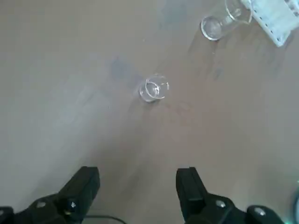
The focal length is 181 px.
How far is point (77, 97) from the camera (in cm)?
36.0
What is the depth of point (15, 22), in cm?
33.5
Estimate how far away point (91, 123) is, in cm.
36.5
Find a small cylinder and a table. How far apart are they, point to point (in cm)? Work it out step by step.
Small cylinder: at (154, 88), depth ≈ 41.5 cm
Table: at (70, 93), depth ≈ 35.6 cm
Difference in the image plane ≈ 16.8 cm
Depth difference = 41.5 - 35.6 = 5.9 cm
Straight-line distance = √(difference in the image plane² + depth difference²) = √(16.8² + 5.9²) = 17.8 cm
